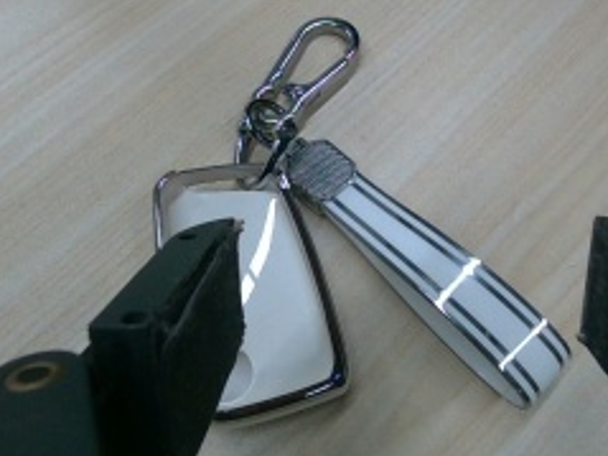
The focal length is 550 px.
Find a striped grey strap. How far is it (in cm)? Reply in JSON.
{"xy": [474, 309], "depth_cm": 13.2}
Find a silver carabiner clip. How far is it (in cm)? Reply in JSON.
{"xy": [283, 105], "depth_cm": 17.1}
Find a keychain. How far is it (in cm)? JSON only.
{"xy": [286, 375], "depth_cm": 13.0}
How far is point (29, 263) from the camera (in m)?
0.150
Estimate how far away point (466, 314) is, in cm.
13.1
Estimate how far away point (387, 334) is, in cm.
14.6
